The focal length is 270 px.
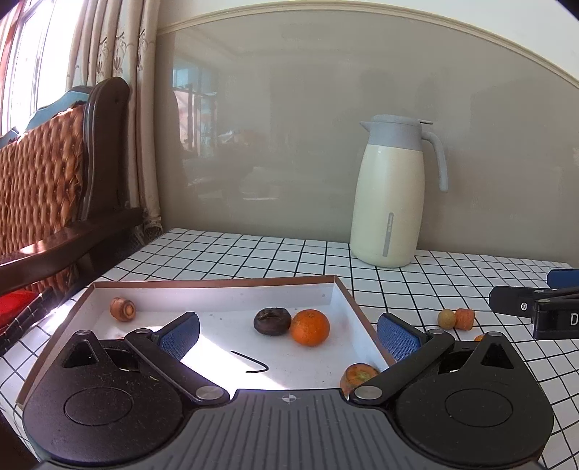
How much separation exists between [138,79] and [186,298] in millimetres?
565

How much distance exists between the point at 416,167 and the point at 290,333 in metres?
0.341

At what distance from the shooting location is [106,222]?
465mm

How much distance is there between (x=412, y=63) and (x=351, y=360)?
0.582m

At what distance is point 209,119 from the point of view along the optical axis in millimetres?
562

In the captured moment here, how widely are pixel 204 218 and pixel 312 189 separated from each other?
0.278 meters

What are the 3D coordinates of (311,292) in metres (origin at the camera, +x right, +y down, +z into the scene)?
(0.028, 0.055, 0.345)

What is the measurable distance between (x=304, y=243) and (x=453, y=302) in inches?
12.69

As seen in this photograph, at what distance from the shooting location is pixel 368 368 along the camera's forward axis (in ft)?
0.734

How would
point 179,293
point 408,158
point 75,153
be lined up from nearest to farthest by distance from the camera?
point 179,293, point 408,158, point 75,153

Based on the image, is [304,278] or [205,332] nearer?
[205,332]

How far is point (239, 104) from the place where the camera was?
539mm

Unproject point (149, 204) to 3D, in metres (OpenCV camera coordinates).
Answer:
(-0.356, -0.115, 0.618)

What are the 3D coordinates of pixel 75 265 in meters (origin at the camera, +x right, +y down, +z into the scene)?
(-0.474, 0.035, 0.460)

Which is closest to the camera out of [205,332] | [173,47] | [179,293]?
[205,332]

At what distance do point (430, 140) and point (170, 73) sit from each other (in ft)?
2.017

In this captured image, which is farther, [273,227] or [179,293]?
[273,227]

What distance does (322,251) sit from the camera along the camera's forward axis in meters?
0.534

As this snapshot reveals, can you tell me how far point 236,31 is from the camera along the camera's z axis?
47.0 cm

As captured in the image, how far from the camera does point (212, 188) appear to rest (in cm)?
62.1

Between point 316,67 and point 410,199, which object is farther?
point 316,67

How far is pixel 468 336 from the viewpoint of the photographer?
0.943ft

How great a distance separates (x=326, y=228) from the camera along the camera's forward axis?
606 millimetres
